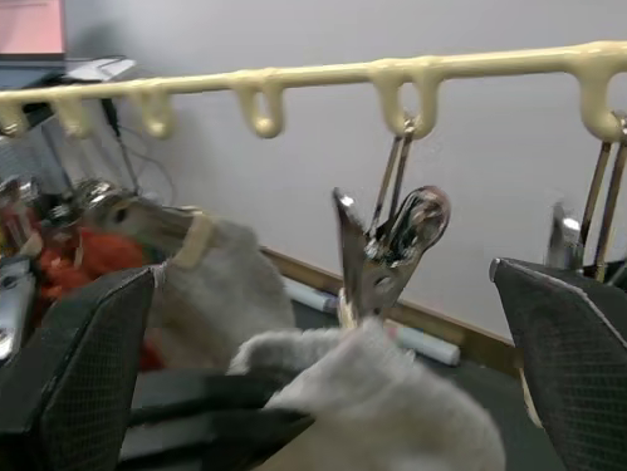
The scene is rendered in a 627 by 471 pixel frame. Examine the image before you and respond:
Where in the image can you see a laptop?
(13, 14)

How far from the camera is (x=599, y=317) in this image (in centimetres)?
7.6

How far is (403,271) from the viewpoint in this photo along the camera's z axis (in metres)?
0.198

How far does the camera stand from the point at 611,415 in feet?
0.237

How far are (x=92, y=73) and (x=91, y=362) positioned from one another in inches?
43.36

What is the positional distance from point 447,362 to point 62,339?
1.055 meters

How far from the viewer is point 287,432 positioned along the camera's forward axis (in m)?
0.130

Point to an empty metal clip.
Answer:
(382, 248)

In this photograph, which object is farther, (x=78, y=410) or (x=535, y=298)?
(x=535, y=298)

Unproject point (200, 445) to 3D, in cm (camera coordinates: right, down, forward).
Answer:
(-2.9, 5.3, 12.3)

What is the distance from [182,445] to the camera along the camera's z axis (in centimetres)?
12.3

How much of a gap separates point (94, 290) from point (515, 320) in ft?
0.270

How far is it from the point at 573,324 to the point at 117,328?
7.6 centimetres

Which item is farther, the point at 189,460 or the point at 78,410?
the point at 189,460

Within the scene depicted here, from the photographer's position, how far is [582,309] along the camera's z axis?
0.261ft

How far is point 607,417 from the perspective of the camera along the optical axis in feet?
0.239

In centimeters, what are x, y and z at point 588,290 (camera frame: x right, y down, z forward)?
(4.5, 0.9, 8.2)

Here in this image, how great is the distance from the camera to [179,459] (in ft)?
0.400
